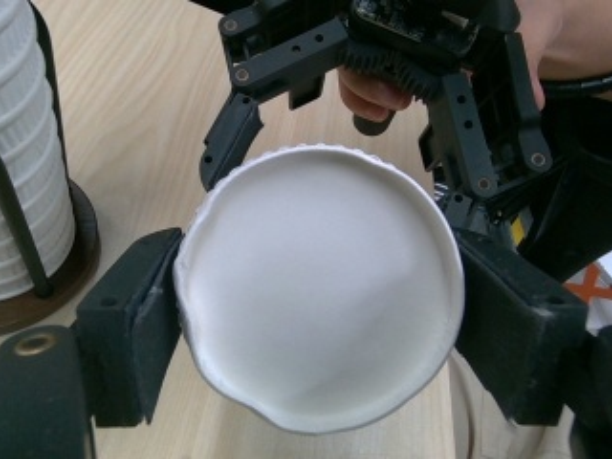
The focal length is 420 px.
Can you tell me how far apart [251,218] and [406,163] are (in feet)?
1.069

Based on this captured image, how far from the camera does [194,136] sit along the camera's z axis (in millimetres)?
313

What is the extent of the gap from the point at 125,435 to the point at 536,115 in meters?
0.222

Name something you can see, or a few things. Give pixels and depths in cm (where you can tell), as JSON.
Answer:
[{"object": "black wire holder", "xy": [10, 190]}, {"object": "cup", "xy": [316, 295], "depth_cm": 8.5}]

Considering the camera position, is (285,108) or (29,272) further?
(285,108)

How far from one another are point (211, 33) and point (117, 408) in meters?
0.398

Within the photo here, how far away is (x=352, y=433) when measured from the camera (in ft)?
0.760

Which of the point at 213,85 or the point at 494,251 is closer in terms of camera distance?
the point at 494,251

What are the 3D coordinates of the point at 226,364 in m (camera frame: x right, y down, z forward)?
(-0.017, 0.029, 0.087)

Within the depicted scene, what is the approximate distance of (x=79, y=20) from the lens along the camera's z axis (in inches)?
13.37

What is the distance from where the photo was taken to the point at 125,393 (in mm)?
67

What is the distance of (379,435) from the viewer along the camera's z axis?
0.777ft

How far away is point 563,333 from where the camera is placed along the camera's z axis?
6.8 cm

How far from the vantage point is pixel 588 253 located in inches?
18.19

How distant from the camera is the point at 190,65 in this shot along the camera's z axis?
0.357 metres

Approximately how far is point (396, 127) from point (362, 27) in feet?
0.871

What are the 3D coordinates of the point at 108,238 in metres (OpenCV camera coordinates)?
(-0.119, 0.005, 0.241)
